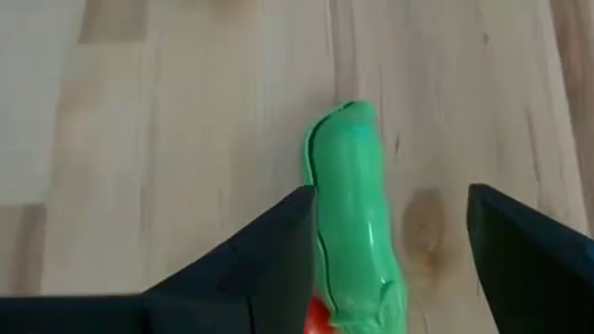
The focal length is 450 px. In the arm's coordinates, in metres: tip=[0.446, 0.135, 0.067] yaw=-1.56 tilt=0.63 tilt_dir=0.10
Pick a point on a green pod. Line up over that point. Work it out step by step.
Green pod: pixel (355, 221)
Where the gripper would land: (393, 221)
Error right in the image ≈ -0.014 m
Error up in the image ≈ -0.002 m
Image right, in the arm's axes = (cos(yaw), sin(yaw)) = (cos(-1.56), sin(-1.56)) = (0.011, -1.000)
Image up, in the arm's axes = (-sin(yaw), cos(yaw)) = (1.000, 0.011)
Move = error right × image right + error up × image up = -0.014 × (0.011, -1.000) + (-0.002) × (1.000, 0.011) = (-0.002, 0.014) m
New position = tip + move = (0.446, 0.135) + (-0.002, 0.014) = (0.444, 0.149) m
Distance to move = √((-0.002)² + 0.014²) = 0.014 m
Lined up to begin with (within 0.02 m)? 0.014 < 0.02, so yes
